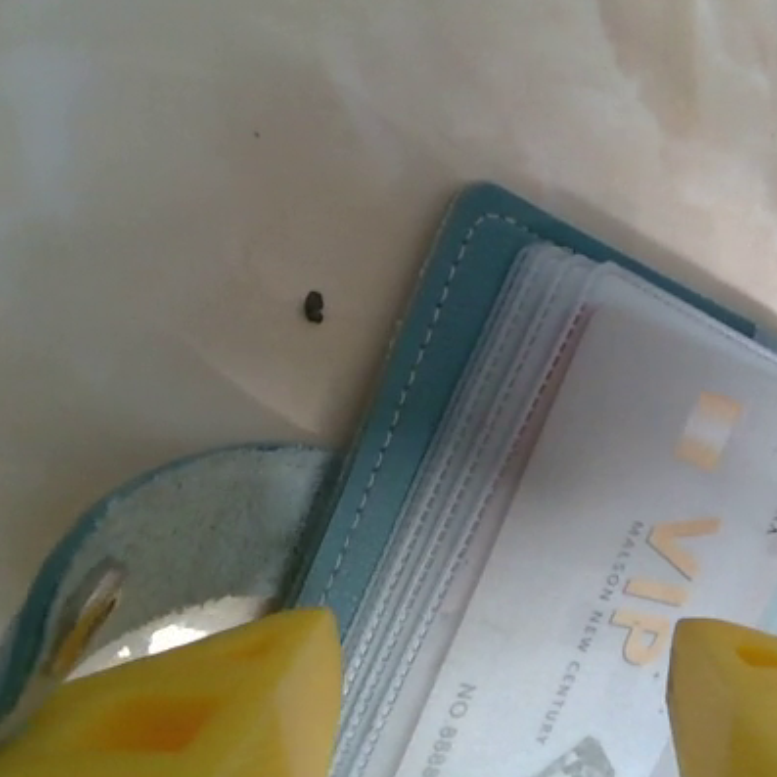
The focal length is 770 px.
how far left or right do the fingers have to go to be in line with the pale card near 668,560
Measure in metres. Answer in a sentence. The sideways correction needed to align the end effector with the pale card near 668,560 is 0.026 metres to the right.
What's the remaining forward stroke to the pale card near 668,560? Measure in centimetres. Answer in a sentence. The pale card near 668,560 lies ahead of the gripper tips, along the gripper axis, by 2.7 centimetres.
